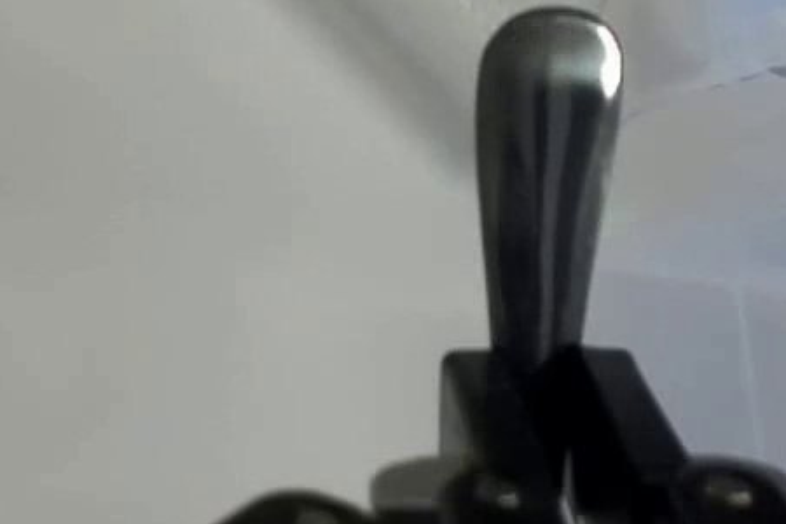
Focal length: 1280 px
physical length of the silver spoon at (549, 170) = 4.8 centimetres.
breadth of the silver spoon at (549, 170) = 1.7 centimetres.
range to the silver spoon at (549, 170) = 16.6 centimetres.
